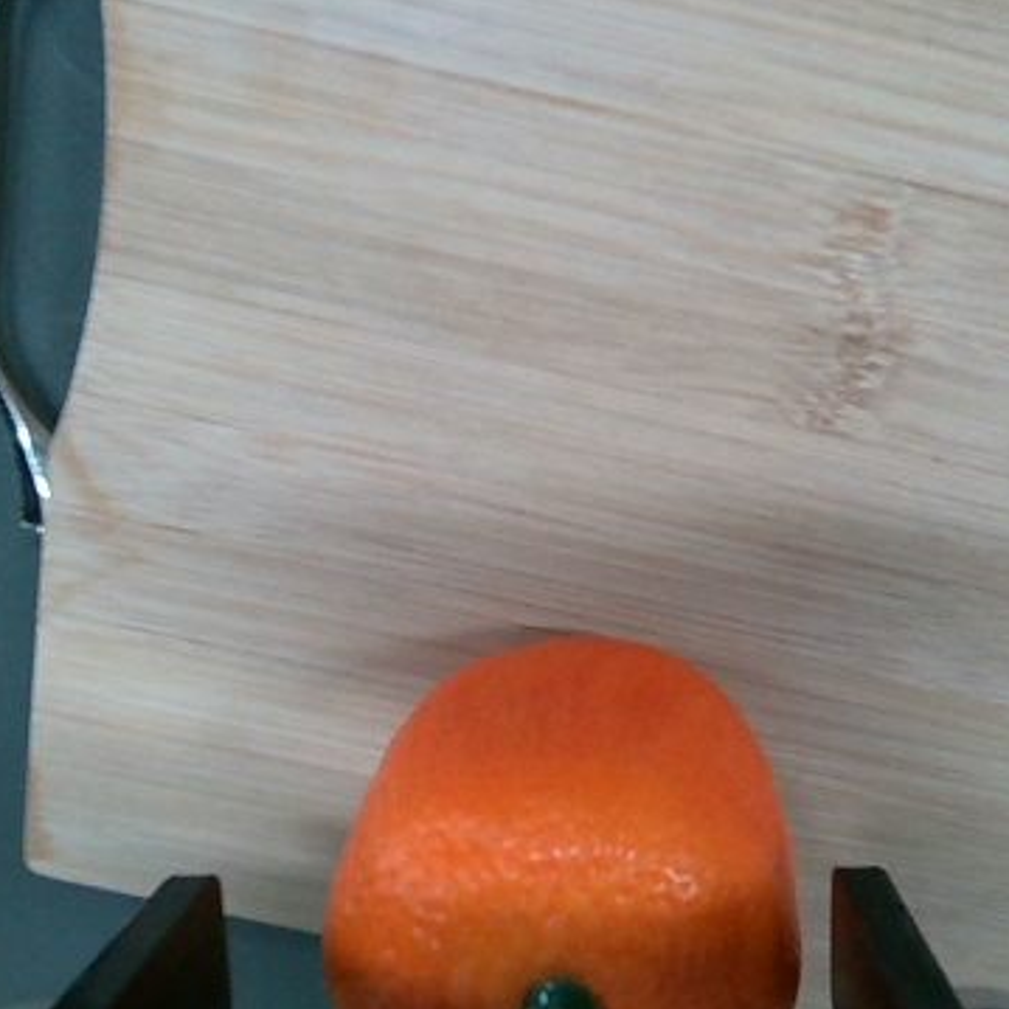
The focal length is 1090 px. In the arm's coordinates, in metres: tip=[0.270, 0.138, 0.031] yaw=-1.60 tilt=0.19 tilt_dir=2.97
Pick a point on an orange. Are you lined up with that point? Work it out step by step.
Orange: at (563, 889)
Spot straight below the gripper: (532, 946)
Error right in the image ~ 0.007 m
Error up in the image ~ 0.027 m
Image right, in the arm's axes = (cos(yaw), sin(yaw)) = (cos(-1.60), sin(-1.60)) = (-0.029, -1.000)
Image up, in the arm's axes = (-sin(yaw), cos(yaw)) = (1.000, -0.029)
Move = error right * image right + error up * image up = 0.007 * (-0.029, -1.000) + 0.027 * (1.000, -0.029) = (0.027, -0.008) m
Goal = tip + move = (0.270, 0.138) + (0.027, -0.008) = (0.297, 0.130) m
Length of the move = sqrt(0.027**2 + (-0.008)**2) = 0.028 m
Lined up (within 0.02 m)? 0.028 >= 0.02, so no
